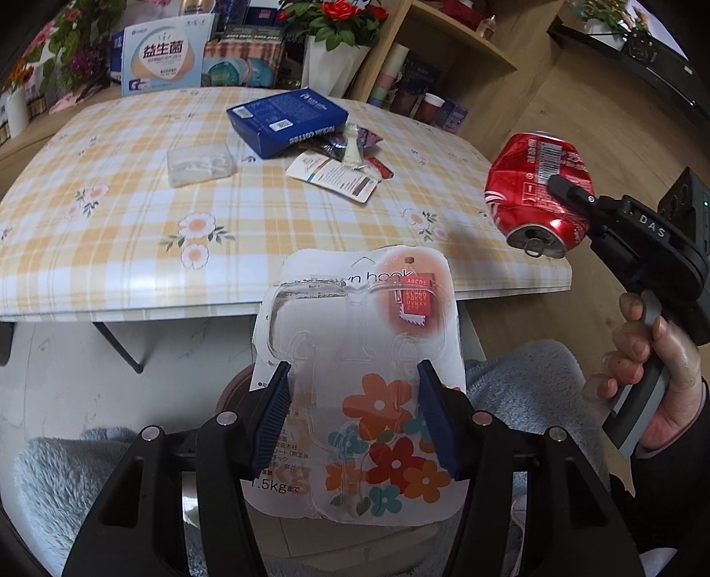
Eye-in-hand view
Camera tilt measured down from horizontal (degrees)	50 deg
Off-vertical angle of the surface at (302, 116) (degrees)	75 deg
